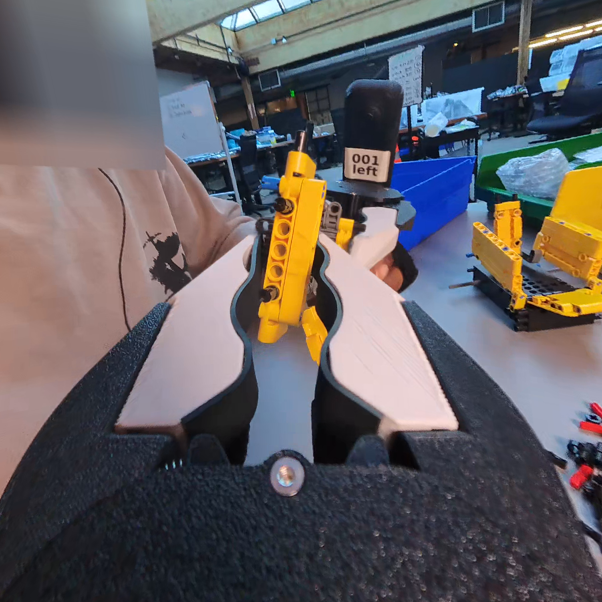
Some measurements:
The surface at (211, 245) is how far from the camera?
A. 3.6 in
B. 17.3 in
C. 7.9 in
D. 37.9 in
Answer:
B.
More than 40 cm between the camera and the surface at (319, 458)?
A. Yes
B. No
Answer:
B.
